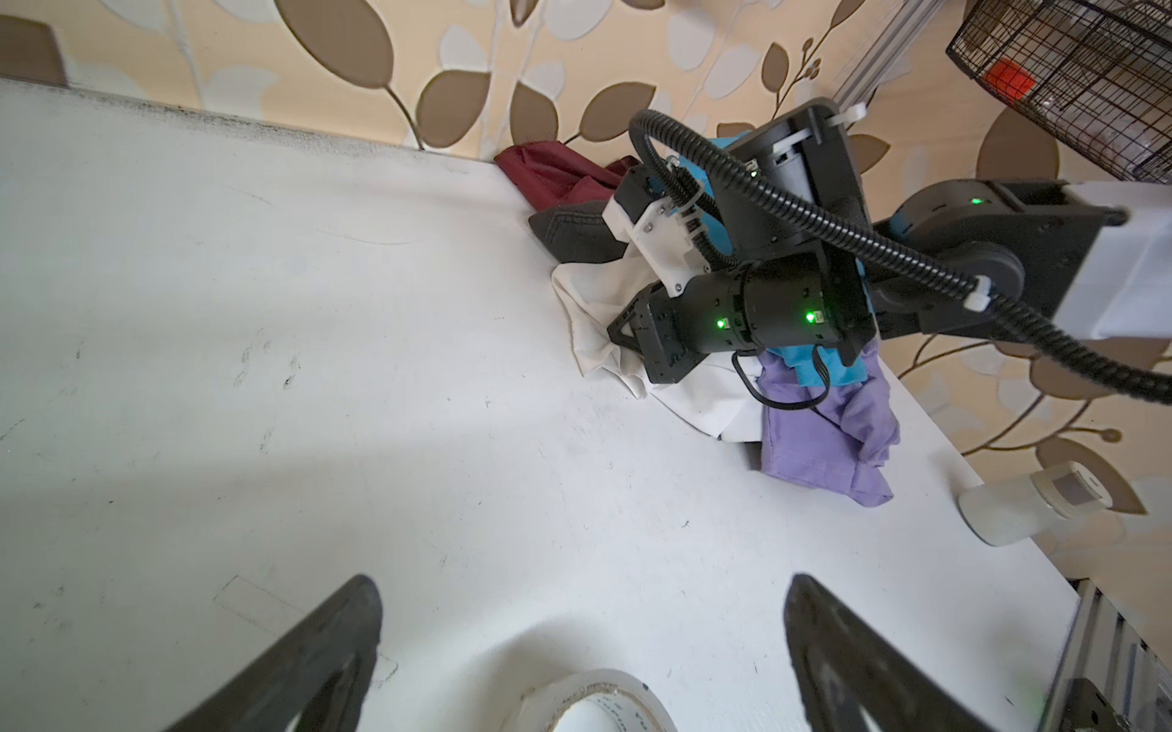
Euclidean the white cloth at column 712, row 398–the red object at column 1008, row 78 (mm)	562
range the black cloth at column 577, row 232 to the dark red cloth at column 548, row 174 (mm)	129
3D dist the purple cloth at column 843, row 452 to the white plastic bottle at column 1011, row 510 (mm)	260
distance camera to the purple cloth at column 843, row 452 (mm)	389
